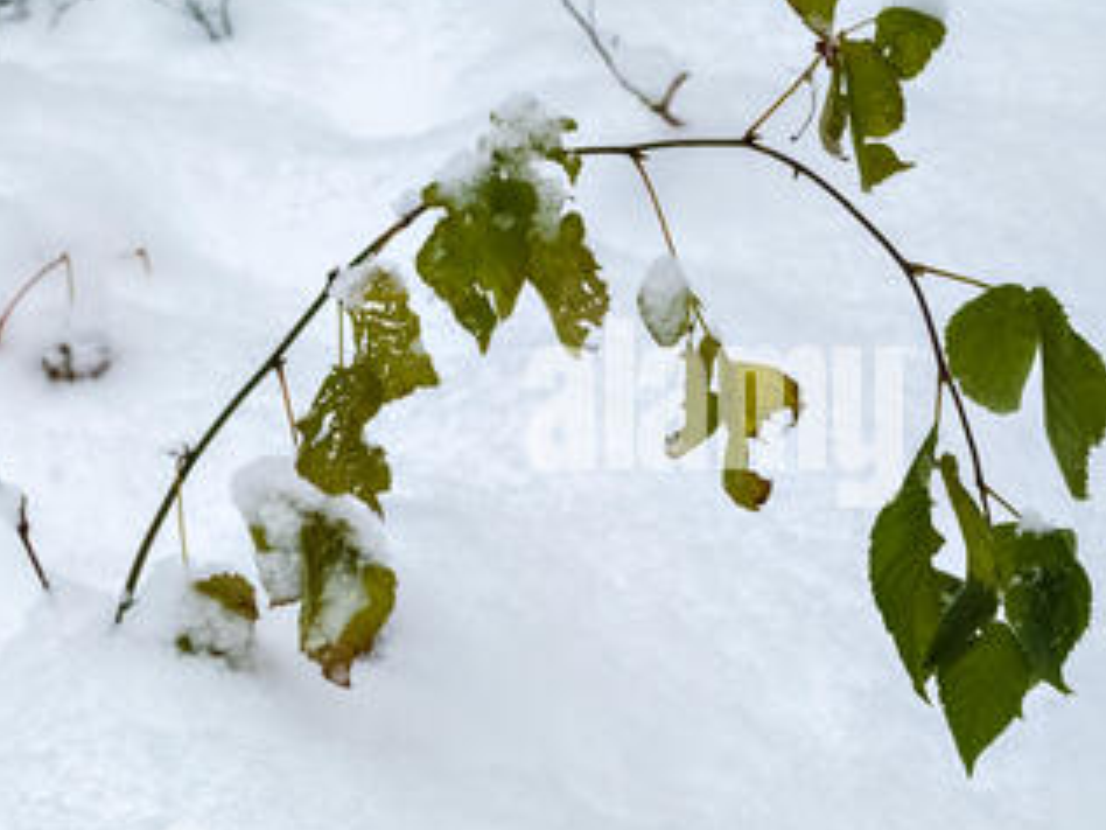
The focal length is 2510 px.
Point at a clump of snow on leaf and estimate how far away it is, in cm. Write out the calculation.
Pixel: (285, 523)
Opposite edges: (232, 481), (383, 558)
Span in pixels = √((383 - 232)² + (558 - 481)²) = 169 px
Actual span ≈ 4.5 cm
Depth = focal length × actual span / span in pixels = 2510 × 4.5 / 169 = 66.8 cm
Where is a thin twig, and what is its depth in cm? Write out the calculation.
Pixel: (243, 397)
Opposite edges: (117, 621), (421, 204)
Span in pixels = √((421 - 117)² + (621 - 204)²) = 516 px
Actual span ≈ 14.0 cm
Depth = focal length × actual span / span in pixels = 2510 × 14.0 / 516 = 68.1 cm
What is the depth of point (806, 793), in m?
0.78
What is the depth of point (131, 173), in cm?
98.8
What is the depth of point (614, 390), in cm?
88.4
